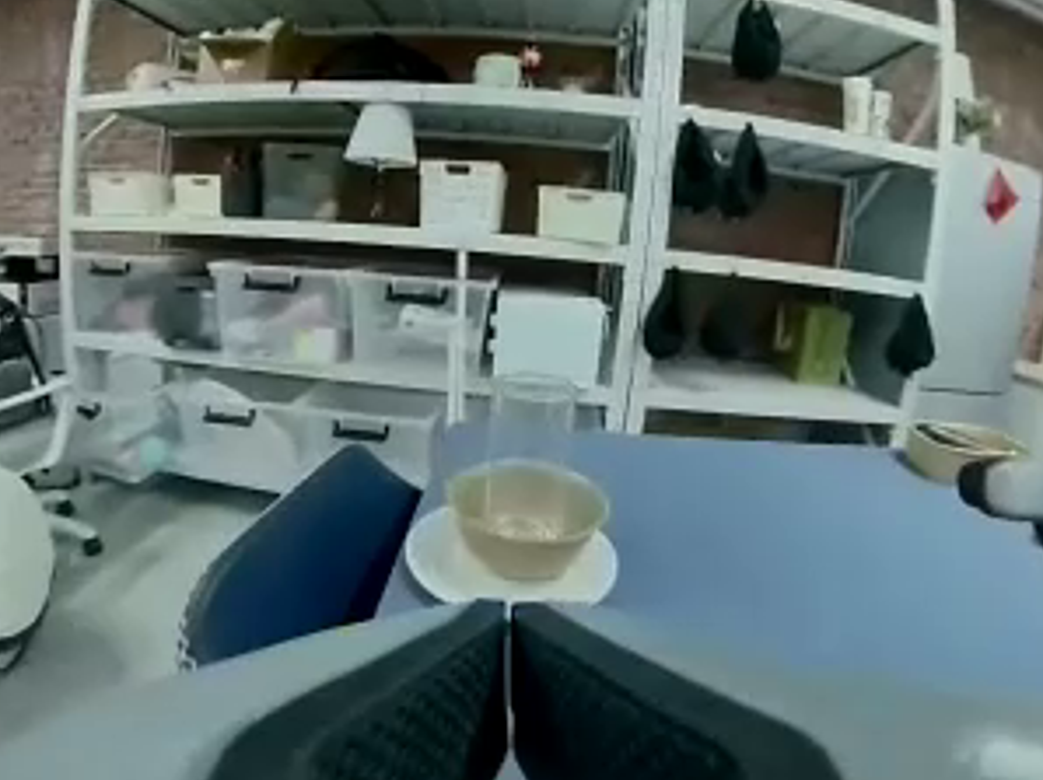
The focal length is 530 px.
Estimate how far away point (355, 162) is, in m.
1.661
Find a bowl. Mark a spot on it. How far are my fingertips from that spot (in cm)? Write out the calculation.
Where the fingertips would meet: pixel (539, 589), depth ≈ 11.0 cm
Bowl: pixel (523, 515), depth ≈ 36.9 cm
Ahead = object depth − fingertip depth = 36.9 − 11.0 = 25.9 cm
Right of the fingertips ≈ 0.6 cm
Down from the fingertips ≈ 6.8 cm
Straight-line distance = √(ahead² + right² + down²) = √(25.9² + 0.6² + 6.8²) = 26.8 cm
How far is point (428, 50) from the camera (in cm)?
200.7
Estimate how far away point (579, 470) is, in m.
0.552
